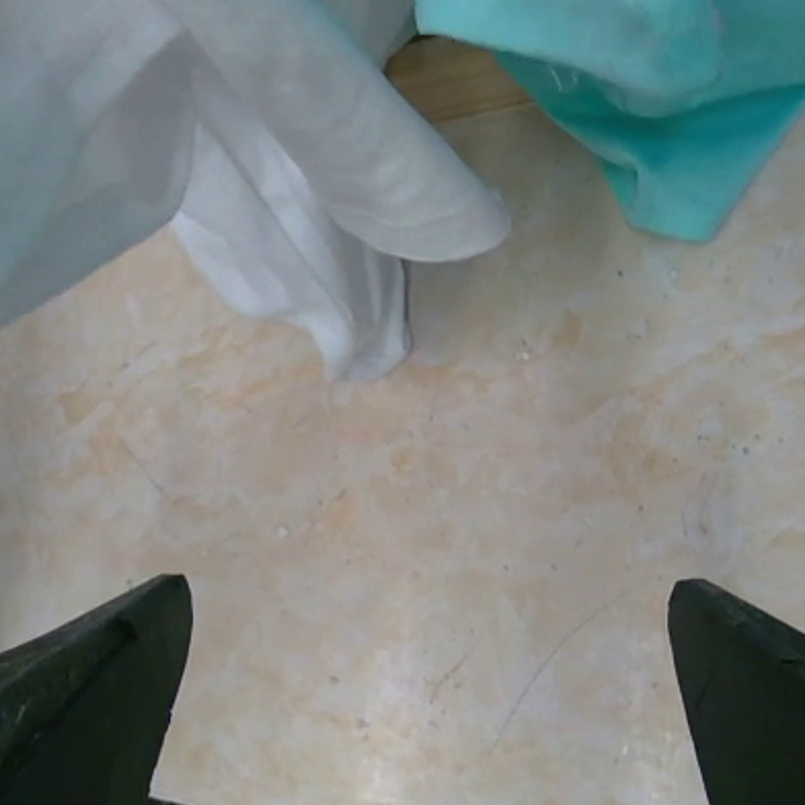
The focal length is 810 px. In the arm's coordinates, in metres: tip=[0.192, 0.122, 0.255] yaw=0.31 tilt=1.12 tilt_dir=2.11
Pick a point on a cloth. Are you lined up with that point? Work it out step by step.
Cloth: pixel (3, 138)
Going straight down, the gripper lands at: (666, 626)
Offset right in the picture: about -0.088 m
Offset up in the picture: about 0.098 m
Picture right, in the arm's axes = (cos(yaw), sin(yaw)) = (cos(0.31), sin(0.31)) = (0.952, 0.305)
Picture up, in the arm's axes = (-sin(yaw), cos(yaw)) = (-0.305, 0.952)
Move = offset right * picture right + offset up * picture up = -0.088 * (0.952, 0.305) + 0.098 * (-0.305, 0.952) = (-0.114, 0.066) m
Goal = tip + move = (0.192, 0.122) + (-0.114, 0.066) = (0.078, 0.188) m
Distance to move = sqrt((-0.114)^2 + 0.066^2) = 0.132 m
Lined up (within 0.02 m)? 0.132 >= 0.02, so no
